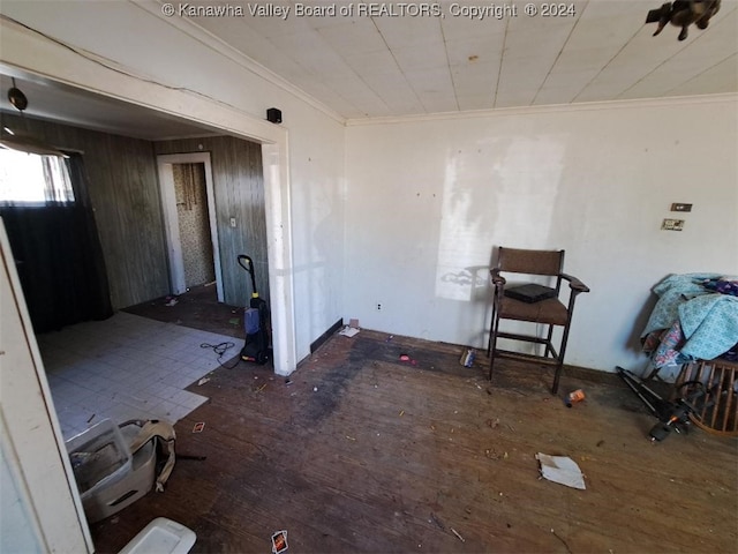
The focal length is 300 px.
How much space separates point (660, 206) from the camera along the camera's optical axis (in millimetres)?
2365

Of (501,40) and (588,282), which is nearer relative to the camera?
(501,40)

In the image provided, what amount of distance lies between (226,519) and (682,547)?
6.87ft

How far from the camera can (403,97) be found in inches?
93.1

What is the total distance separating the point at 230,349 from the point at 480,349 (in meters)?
2.58

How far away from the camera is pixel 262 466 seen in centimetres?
171

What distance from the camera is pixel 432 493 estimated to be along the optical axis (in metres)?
1.59

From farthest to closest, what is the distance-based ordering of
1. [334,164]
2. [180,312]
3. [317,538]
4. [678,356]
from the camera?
1. [180,312]
2. [334,164]
3. [678,356]
4. [317,538]

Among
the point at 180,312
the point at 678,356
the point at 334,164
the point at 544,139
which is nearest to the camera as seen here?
the point at 678,356

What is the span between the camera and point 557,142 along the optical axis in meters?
2.51

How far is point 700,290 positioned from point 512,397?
1.52 m

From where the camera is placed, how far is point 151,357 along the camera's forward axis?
2.87 meters

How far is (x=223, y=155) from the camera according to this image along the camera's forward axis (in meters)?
3.82

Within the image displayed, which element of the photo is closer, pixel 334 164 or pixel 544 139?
pixel 544 139

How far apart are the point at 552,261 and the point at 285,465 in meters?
2.55

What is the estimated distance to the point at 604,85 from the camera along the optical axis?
2031 millimetres

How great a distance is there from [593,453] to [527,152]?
2.29m

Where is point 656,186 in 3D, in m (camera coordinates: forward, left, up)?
(2.35, -2.26, 0.71)

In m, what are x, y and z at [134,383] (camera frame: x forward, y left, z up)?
(2.46, 1.93, -0.88)

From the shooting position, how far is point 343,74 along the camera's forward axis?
1.96 meters

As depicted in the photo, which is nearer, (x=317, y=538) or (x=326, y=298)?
(x=317, y=538)

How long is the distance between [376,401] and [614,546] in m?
1.45

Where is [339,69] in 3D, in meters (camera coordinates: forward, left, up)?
(1.89, 0.19, 1.31)
